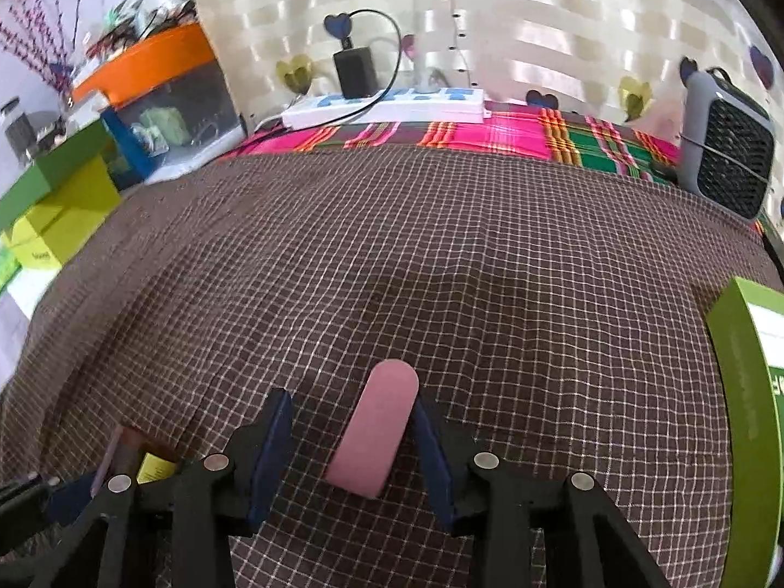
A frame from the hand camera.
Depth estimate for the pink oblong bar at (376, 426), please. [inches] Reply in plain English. The z-distance from the camera to the pink oblong bar at (376, 426) is 3.9 in.
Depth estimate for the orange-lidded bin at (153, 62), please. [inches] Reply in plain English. The z-distance from the camera to the orange-lidded bin at (153, 62) is 10.8 in.
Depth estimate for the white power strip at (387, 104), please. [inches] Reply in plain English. The z-distance from the camera to the white power strip at (387, 104) is 11.6 in.
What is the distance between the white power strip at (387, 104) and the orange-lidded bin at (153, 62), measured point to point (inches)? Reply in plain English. Measured point to point, the white power strip at (387, 104) and the orange-lidded bin at (153, 62) are 11.7 in apart.
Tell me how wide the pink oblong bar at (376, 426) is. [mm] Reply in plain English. The pink oblong bar at (376, 426) is roughly 17 mm across.
